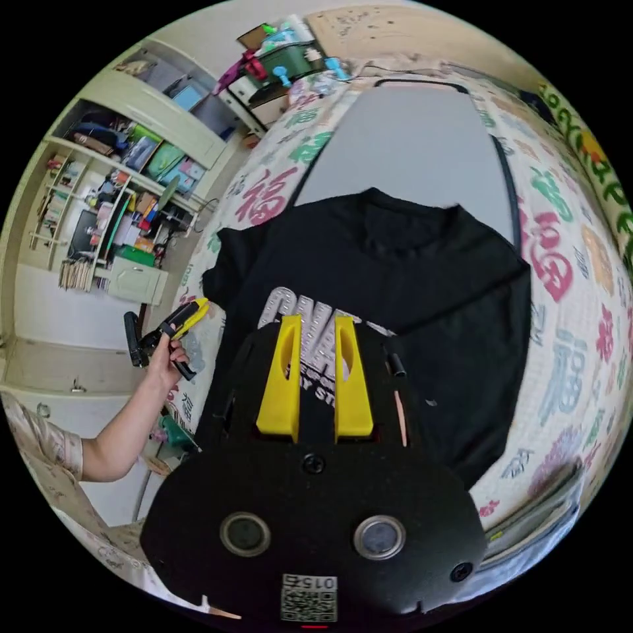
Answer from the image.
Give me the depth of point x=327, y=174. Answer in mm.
531 millimeters
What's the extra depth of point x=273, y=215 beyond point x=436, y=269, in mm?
289 millimeters
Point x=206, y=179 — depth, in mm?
2258 millimeters
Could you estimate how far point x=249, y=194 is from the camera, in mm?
735 millimeters
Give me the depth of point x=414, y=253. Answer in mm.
363 millimeters
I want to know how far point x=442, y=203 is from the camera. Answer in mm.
354 millimeters
